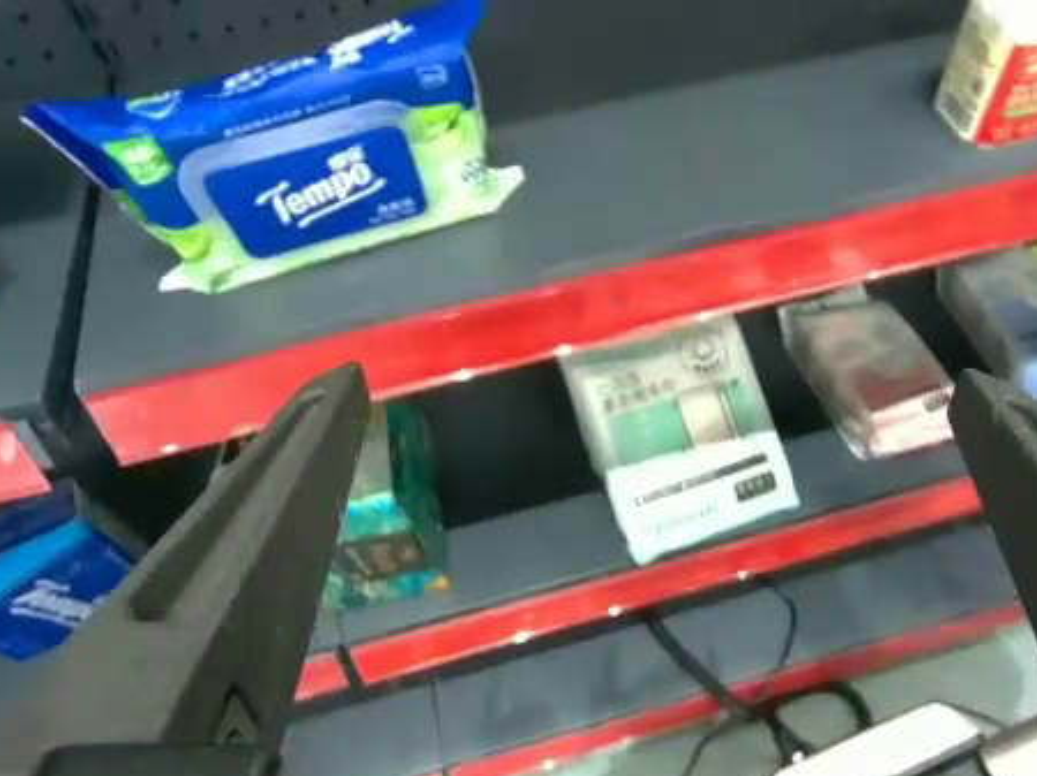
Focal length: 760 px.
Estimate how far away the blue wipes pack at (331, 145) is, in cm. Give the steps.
True size ≈ 18.0 cm
Opposite edges: (117, 200), (481, 108)
Apparent size = sqrt((481 - 117)^2 + (200 - 108)^2) = 375 px
Distance from the camera = focal length * true size / apparent size = 760 * 18.0 / 375 = 36.5 cm
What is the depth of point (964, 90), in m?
0.436
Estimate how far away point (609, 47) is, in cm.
52.6
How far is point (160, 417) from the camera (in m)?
0.392
